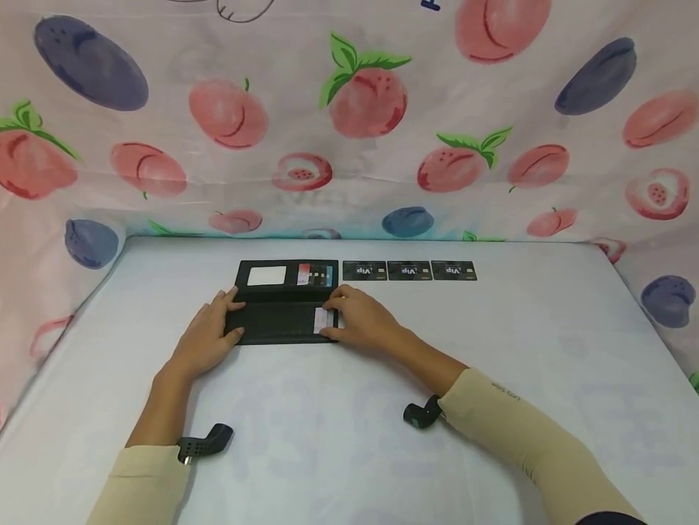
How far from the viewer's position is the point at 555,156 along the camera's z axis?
0.55 metres

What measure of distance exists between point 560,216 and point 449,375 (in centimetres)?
43.9

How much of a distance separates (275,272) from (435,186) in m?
0.33

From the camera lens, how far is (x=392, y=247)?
72.4 cm

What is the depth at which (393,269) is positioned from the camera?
0.68m

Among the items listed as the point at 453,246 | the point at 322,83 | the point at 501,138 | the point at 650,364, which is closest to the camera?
the point at 322,83

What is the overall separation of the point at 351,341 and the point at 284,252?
274mm

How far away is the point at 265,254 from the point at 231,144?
0.27 metres

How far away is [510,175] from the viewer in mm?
578

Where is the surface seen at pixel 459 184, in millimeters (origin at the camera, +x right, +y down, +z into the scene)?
(184, -144, 573)

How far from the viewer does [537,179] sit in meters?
0.58

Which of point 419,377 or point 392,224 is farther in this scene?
point 392,224

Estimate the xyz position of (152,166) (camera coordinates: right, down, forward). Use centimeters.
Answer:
(-28.4, -15.4, 52.7)

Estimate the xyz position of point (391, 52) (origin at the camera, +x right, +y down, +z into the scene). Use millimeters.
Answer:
(50, -275, 410)

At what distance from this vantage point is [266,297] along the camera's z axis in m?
0.63

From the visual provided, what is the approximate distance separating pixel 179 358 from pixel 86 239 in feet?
1.00

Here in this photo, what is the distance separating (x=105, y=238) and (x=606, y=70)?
0.83 metres

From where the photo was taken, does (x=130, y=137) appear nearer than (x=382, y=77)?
No

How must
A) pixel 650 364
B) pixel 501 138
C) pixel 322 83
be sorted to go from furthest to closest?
pixel 650 364 > pixel 501 138 > pixel 322 83

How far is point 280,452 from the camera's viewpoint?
1.528 ft

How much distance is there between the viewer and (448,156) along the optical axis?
515 millimetres

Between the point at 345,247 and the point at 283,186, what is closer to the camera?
the point at 283,186

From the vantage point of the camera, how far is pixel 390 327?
50.4 centimetres
